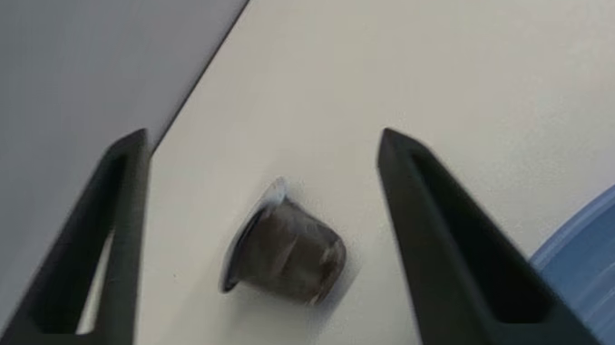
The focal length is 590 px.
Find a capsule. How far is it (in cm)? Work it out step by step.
Location: (286, 253)
Endpoints: (241, 232), (328, 295)
Apparent span = sqrt((328 - 241)^2 + (295 - 232)^2) = 107 px
Physical span ≈ 2.9 cm
Depth = focal length * physical span / apparent span = 590 * 2.9 / 107 = 16.0 cm
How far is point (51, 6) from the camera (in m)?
0.168
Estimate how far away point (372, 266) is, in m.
0.167
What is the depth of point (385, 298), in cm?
16.3
